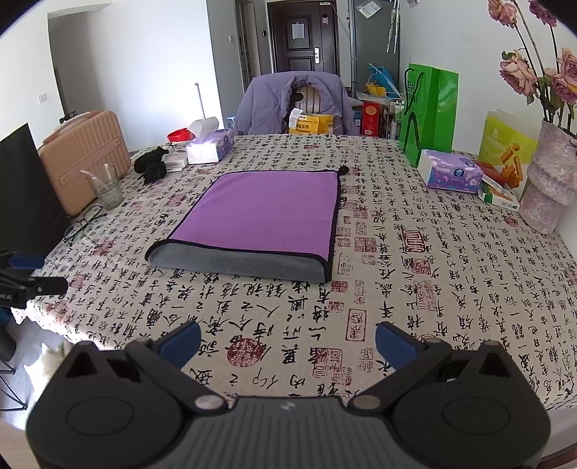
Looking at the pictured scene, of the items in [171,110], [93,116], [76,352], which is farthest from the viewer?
[171,110]

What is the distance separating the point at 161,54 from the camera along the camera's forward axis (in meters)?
2.165

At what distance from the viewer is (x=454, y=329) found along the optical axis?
28.5 centimetres

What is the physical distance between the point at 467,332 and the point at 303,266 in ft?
0.789

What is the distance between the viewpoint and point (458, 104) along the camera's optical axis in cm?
96.6

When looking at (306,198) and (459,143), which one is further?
(459,143)

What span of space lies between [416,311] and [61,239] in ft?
2.598

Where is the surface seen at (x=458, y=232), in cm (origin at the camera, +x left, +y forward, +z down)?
(-30.7, 41.6, -4.9)

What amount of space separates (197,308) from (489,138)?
0.826 metres

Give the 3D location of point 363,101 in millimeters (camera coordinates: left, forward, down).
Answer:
(-600, 1848, -1288)

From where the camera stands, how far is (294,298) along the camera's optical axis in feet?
1.132

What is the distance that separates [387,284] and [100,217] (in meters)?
0.670

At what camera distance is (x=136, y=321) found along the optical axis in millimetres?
330

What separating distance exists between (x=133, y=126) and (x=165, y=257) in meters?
3.637

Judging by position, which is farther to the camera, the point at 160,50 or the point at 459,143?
the point at 160,50

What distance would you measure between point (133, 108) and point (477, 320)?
3.931 m

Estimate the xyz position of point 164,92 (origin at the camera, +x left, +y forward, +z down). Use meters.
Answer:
(1.504, 2.524, -2.027)

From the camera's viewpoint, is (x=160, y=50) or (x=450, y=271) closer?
(x=450, y=271)

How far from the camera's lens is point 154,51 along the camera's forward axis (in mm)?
2132

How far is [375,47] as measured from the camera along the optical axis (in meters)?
2.198

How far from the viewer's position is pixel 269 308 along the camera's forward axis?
1.103 ft

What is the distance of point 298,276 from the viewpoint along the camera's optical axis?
35.9 centimetres

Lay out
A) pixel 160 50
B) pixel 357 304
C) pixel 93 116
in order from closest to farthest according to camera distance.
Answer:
pixel 357 304
pixel 93 116
pixel 160 50
